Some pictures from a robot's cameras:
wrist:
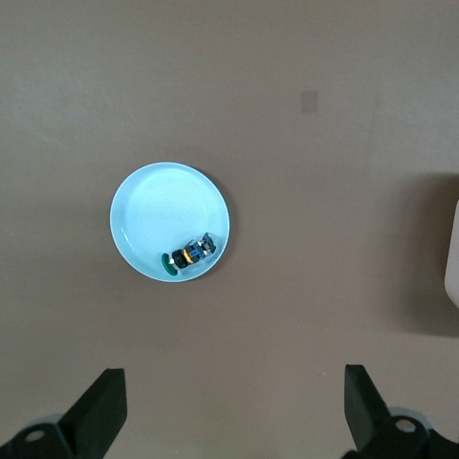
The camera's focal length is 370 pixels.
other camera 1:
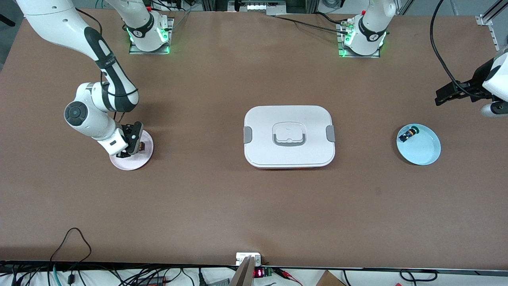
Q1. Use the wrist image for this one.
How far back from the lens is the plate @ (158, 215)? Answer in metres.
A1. 0.579 m

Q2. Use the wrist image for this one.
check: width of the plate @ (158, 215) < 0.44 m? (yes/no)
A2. yes

